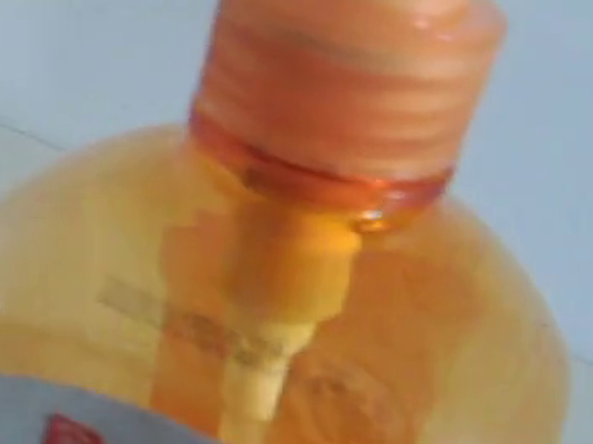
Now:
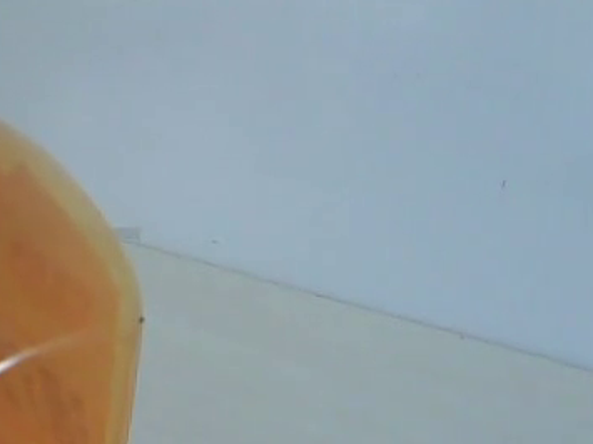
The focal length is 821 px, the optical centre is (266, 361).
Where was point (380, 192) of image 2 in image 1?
[560, 225]
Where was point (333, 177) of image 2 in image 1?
[513, 205]
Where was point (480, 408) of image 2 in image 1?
out of view
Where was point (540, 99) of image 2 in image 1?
out of view
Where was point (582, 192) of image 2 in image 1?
out of view
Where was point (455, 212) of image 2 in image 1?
out of view
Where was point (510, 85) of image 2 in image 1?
out of view
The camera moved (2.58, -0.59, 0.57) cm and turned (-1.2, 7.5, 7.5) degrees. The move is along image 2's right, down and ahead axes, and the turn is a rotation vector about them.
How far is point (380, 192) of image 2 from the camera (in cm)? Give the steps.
Match in image 1: (560, 225)
Lens distortion: small
Without the rotation = (560, 225) rotated by (1.2, -7.5, -7.5) degrees = (424, 183)
Parallax in x = 424 - 380 = 44 px
Pixels from centre = 424 - 266 = 158 px
Depth = (focal length * move right - pixels from centre * move ahead) / parallax = (821 * 2.58 - 158 * 0.57) / 44 = (2118.18 - 90.06) / 44 = 2028.12 / 44 = 46.1 cm
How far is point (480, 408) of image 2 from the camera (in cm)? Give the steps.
Match in image 1: out of view, so can't triangulate
Depth: about 45.7 cm
